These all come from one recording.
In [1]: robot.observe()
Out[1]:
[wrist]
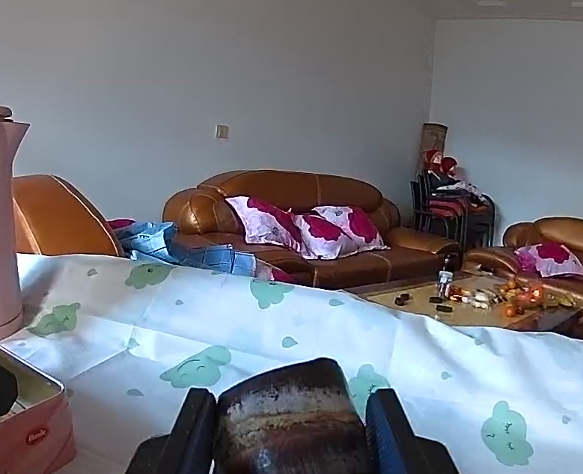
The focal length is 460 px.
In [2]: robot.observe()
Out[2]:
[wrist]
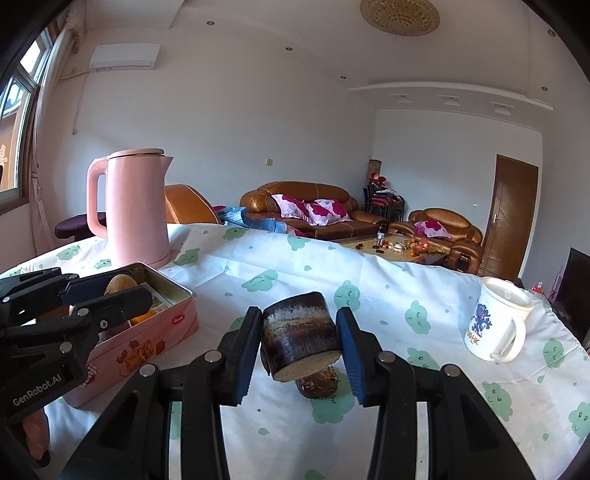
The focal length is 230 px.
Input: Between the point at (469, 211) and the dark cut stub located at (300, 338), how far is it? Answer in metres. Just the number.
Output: 4.28
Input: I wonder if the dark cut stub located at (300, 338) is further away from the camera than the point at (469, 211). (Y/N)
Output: N
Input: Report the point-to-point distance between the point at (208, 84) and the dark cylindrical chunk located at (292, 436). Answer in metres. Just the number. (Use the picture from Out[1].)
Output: 3.05
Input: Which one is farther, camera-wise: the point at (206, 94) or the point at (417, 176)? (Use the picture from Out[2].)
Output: point at (417, 176)
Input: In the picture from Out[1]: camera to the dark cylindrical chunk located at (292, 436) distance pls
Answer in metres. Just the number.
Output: 0.10
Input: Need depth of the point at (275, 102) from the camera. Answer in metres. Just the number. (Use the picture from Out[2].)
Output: 2.58
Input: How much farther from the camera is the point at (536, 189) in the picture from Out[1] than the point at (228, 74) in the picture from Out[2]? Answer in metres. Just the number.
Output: 1.82
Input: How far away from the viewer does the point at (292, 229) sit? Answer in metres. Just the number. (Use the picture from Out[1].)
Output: 2.68
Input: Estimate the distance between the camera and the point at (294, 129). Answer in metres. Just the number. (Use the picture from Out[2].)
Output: 2.94
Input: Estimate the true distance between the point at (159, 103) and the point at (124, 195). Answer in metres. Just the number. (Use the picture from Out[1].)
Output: 0.61
